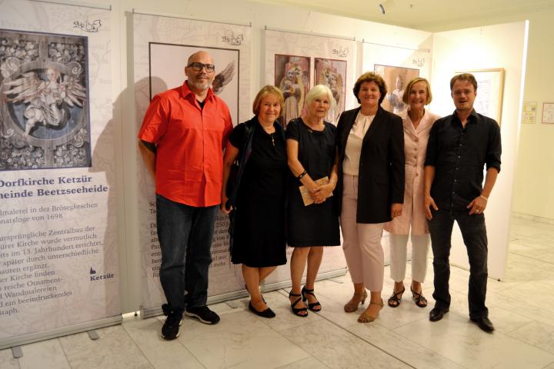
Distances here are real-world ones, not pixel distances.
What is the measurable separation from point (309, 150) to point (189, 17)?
1.27 meters

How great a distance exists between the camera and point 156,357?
108 inches

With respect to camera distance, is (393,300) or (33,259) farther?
(393,300)

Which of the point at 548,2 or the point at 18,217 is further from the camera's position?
the point at 548,2

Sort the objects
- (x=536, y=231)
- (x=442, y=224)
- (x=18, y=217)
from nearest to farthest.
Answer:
1. (x=18, y=217)
2. (x=442, y=224)
3. (x=536, y=231)

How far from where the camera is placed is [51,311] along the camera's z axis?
2.93m

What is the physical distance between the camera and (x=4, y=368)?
103 inches

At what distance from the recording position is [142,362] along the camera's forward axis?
2688 mm

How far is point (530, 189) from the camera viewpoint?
23.1 feet

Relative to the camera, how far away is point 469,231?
3164 millimetres

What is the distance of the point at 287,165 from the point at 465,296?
2.02 metres

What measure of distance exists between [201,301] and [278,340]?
674 millimetres

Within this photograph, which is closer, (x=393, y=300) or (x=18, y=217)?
(x=18, y=217)

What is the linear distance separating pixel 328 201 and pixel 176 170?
1106 millimetres

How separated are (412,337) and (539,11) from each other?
591cm

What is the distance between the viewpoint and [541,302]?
3775mm

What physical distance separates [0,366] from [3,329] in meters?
0.25

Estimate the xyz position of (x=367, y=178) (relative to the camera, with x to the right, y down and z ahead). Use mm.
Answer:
(637, -41, 3137)

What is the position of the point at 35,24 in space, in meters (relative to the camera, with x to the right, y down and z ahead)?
(-1.45, -0.95, 2.66)

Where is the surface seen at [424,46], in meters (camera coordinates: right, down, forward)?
(1.54, -1.44, 4.66)

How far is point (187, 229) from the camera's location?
3.06 meters

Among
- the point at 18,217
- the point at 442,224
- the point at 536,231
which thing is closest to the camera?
the point at 18,217

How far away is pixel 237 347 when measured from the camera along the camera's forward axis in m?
2.89
